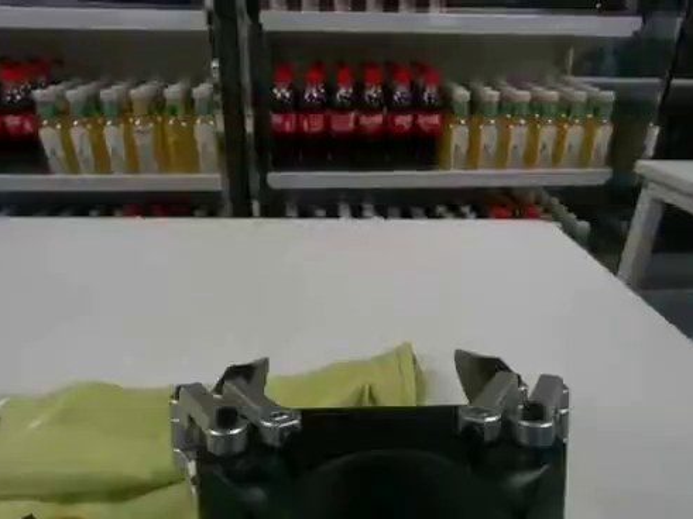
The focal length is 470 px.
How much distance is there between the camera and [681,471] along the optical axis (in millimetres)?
275

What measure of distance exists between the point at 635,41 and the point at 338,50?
2.458ft

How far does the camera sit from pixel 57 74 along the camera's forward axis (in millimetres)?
1231

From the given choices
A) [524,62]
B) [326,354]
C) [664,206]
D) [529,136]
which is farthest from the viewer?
[524,62]

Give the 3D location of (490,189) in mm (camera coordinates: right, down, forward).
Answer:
(427, -206, 1380)

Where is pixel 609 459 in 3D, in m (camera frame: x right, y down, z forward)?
(0.164, 0.125, 0.285)

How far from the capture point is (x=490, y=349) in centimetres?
39.4

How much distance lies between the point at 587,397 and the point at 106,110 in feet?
3.793

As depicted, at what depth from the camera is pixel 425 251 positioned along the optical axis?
0.580m

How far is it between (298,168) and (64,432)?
0.926 metres

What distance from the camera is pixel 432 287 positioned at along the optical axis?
1.622ft

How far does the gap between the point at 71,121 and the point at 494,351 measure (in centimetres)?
113.1

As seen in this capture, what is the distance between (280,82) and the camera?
43.20 inches

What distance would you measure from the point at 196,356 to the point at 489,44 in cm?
132.1

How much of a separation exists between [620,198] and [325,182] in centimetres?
76.0

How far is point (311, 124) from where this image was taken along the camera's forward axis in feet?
3.712

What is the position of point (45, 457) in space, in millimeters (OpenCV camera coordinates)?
(-178, 117, 274)

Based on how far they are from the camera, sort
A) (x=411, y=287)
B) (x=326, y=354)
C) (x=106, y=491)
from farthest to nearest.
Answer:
(x=411, y=287) → (x=326, y=354) → (x=106, y=491)

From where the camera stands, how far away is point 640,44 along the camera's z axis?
42.84 inches

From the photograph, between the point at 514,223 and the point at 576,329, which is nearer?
the point at 576,329

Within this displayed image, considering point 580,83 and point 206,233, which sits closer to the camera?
point 206,233

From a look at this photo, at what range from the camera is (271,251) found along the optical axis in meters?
0.575

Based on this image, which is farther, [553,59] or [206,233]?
[553,59]
